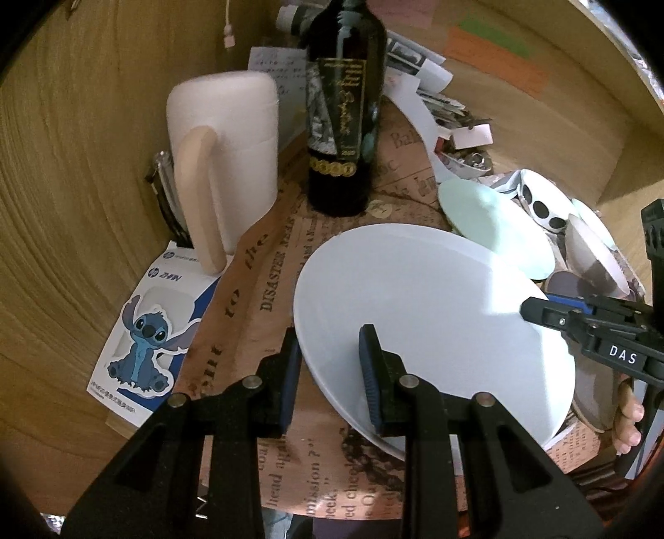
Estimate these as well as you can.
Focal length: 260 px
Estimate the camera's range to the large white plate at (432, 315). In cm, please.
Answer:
Maybe 15.8 centimeters.
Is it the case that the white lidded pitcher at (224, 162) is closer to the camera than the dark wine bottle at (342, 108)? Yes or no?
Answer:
Yes
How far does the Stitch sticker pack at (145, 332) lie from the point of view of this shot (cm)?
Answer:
Maybe 13.4 centimeters.
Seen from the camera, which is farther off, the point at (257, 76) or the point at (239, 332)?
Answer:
The farther one is the point at (239, 332).
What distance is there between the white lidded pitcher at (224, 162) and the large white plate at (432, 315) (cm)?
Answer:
The distance is about 16.7 centimeters.
